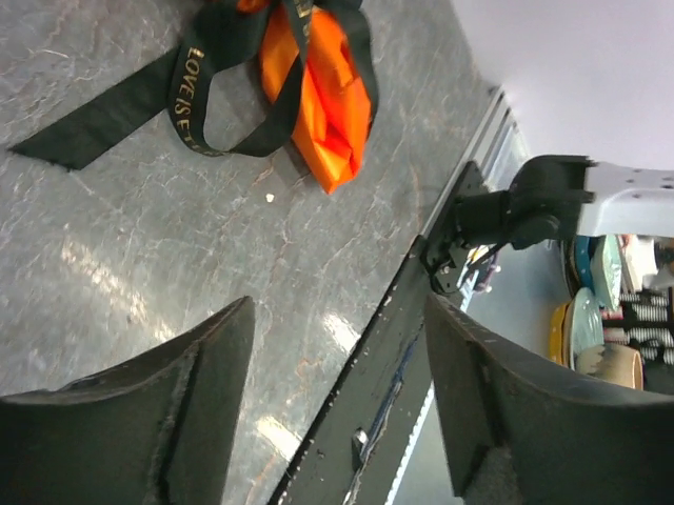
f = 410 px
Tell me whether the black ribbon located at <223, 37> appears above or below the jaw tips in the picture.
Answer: above
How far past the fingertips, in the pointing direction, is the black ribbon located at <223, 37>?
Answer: 19 cm
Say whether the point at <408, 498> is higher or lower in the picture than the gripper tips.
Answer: lower
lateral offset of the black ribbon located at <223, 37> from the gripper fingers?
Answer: 7 cm left
